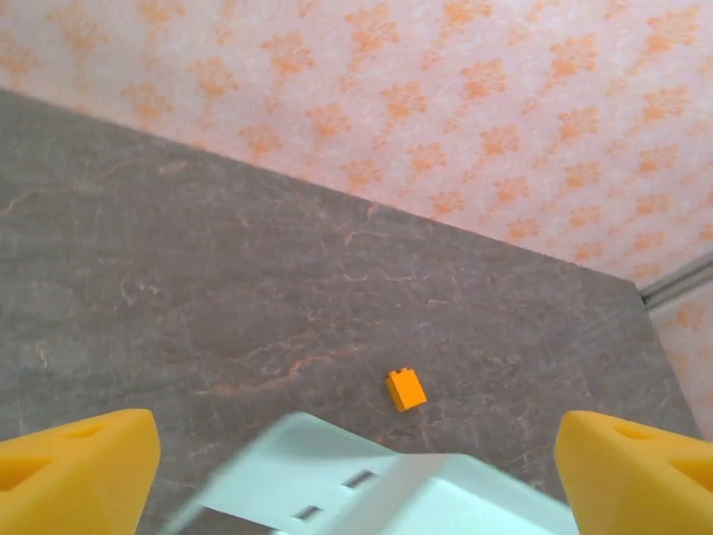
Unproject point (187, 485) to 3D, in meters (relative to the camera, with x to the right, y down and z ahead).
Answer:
(-0.138, 0.183, 0.366)

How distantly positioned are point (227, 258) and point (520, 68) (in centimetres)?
39.5

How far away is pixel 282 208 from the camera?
0.572m

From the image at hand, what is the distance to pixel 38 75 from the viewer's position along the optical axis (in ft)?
1.646

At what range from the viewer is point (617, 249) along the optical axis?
74.5cm

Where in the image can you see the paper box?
[373,489]

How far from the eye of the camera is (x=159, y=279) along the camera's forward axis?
0.453m

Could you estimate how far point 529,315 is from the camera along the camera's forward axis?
2.150ft

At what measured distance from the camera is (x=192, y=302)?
45.4 centimetres

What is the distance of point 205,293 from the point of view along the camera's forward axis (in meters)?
0.466

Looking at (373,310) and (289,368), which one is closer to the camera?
(289,368)

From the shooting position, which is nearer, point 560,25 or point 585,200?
point 560,25

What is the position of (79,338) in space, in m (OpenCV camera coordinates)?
(-0.246, 0.063, 0.393)

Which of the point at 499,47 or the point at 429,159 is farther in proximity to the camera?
the point at 429,159

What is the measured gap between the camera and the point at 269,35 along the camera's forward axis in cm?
46.3

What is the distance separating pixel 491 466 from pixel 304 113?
0.470 m

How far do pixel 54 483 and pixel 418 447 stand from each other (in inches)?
17.79

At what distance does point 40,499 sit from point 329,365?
42.6cm
